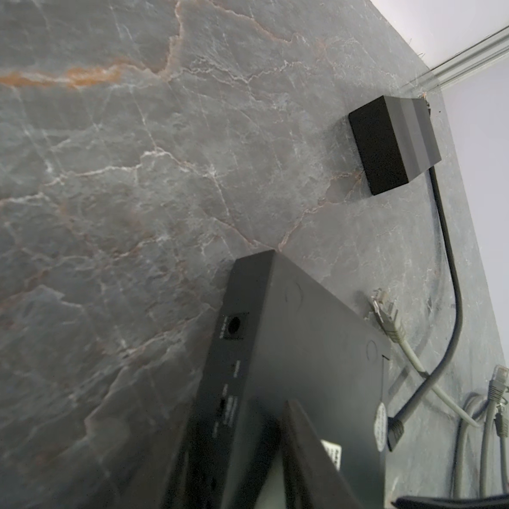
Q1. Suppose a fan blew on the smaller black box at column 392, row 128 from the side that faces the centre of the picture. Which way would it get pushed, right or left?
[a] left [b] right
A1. [b]

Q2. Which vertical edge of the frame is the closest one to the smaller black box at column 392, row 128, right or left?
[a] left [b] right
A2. [b]

